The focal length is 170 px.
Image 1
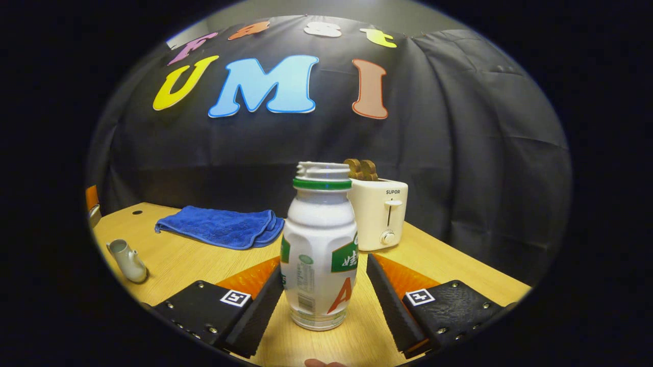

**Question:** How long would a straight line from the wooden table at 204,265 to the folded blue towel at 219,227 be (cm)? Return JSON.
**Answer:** {"value_cm": 12.6}

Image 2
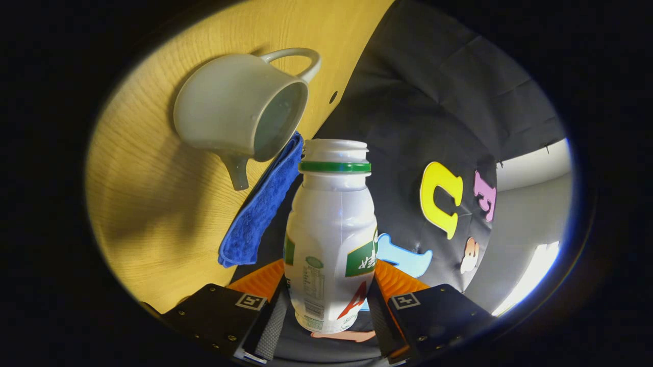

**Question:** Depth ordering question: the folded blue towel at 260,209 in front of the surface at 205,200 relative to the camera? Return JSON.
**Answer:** {"value": false}

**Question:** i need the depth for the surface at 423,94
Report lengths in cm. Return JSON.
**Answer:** {"value_cm": 59.4}

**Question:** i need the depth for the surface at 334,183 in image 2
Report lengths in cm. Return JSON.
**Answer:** {"value_cm": 8.0}

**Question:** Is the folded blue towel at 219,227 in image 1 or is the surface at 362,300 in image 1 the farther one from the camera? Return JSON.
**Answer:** {"value": "folded blue towel at 219,227 in image 1"}

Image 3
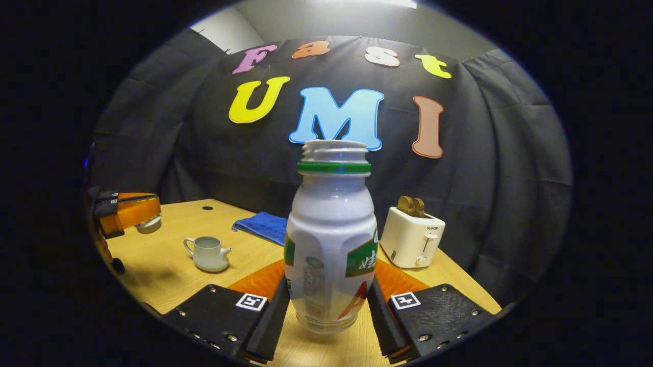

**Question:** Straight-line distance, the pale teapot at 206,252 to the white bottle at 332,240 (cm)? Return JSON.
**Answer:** {"value_cm": 30.8}

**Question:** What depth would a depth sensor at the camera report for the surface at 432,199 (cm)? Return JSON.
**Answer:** {"value_cm": 55.2}

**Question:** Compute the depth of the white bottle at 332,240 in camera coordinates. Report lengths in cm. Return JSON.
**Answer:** {"value_cm": 7.3}

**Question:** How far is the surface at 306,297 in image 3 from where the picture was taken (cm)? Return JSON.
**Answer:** {"value_cm": 8.3}

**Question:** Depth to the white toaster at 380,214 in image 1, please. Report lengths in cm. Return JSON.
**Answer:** {"value_cm": 29.7}

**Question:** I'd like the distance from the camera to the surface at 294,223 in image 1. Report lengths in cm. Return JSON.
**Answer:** {"value_cm": 9.6}

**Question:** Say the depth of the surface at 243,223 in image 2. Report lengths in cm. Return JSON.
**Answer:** {"value_cm": 28.3}

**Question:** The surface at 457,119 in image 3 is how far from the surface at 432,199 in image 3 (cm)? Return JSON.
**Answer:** {"value_cm": 44.1}

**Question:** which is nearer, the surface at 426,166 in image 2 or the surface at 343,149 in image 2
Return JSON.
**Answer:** {"value": "surface at 343,149 in image 2"}

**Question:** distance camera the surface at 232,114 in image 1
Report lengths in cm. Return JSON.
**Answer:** {"value_cm": 39.6}

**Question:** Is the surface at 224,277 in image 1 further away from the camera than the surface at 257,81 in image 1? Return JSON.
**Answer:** {"value": false}

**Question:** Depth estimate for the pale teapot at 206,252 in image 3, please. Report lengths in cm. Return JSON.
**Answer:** {"value_cm": 22.5}

